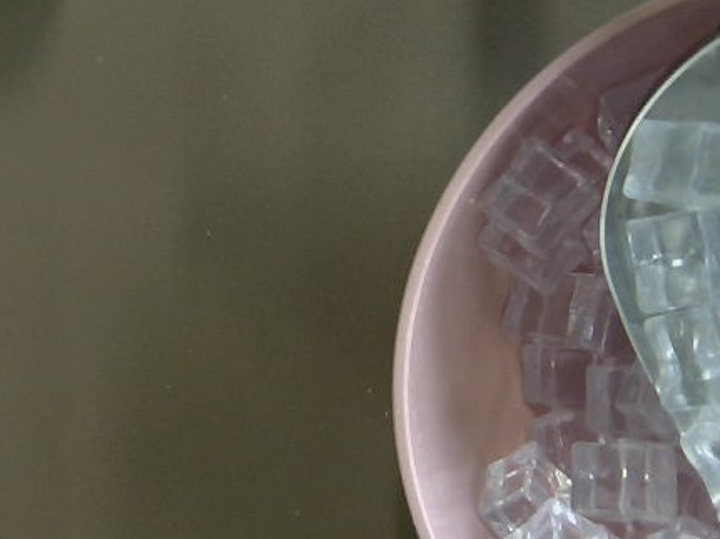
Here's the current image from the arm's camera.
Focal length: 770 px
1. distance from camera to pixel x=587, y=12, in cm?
28.4 centimetres
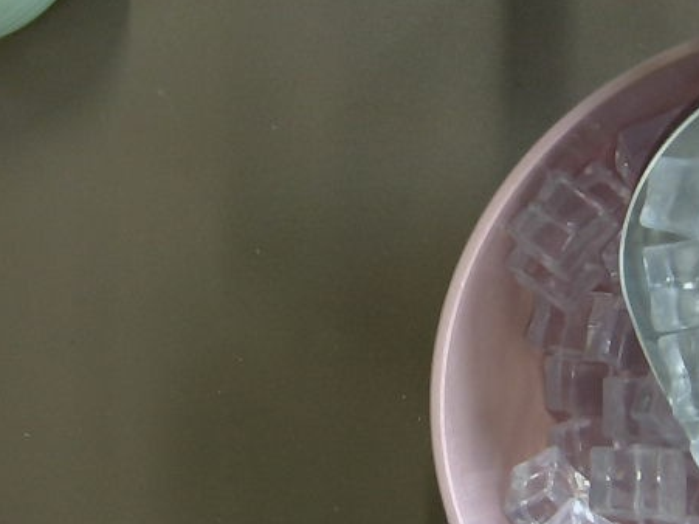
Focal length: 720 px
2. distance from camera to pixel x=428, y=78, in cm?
29.3 centimetres
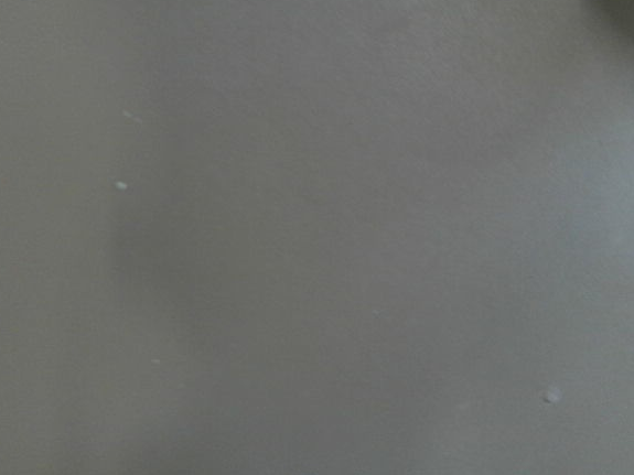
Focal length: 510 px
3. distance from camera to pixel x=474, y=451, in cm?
20.0 centimetres
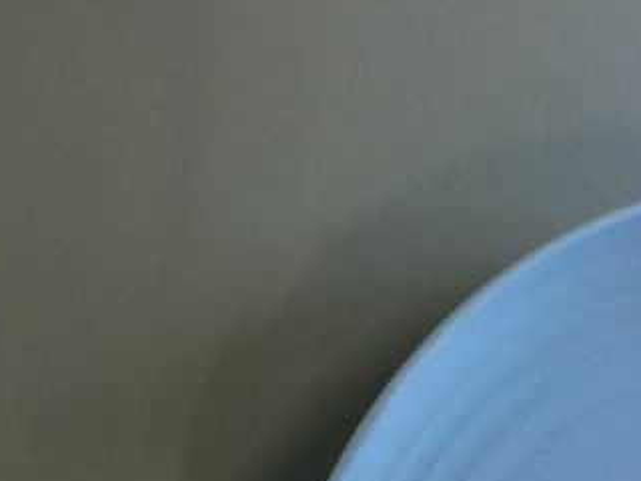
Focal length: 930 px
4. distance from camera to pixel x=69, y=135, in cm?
19.1 centimetres
